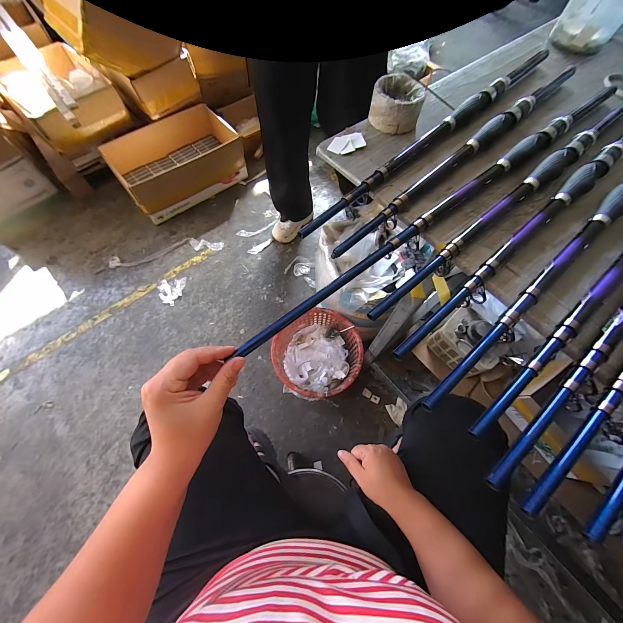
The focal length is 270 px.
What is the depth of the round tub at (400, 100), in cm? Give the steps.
Edge pixels: (397, 73), (397, 135)
Real span ≈ 10.3 cm
Apparent span = 135 - 73 = 62 px
Distance from the camera = focal length × real span / apparent span = 270 × 10.3 / 62 = 44.9 cm
